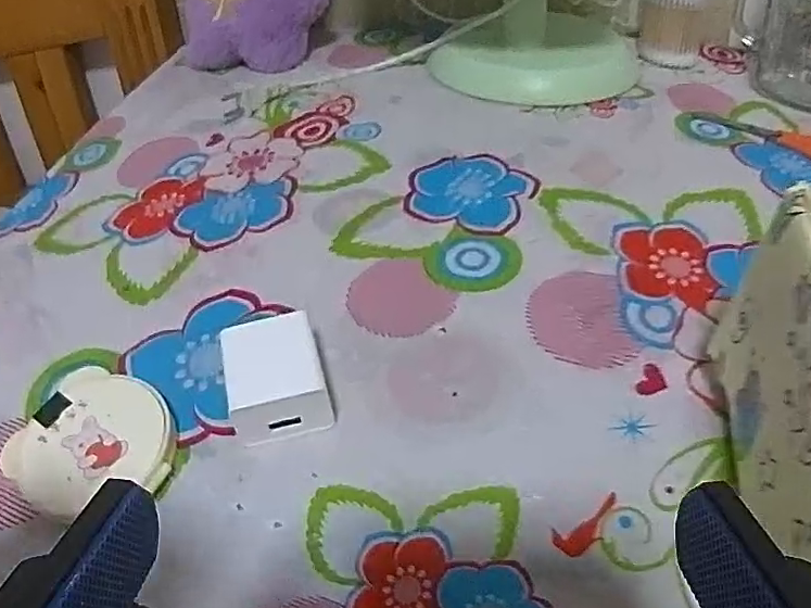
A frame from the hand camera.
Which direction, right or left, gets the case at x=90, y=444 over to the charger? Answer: Right.
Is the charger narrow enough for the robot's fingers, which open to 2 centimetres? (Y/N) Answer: N.
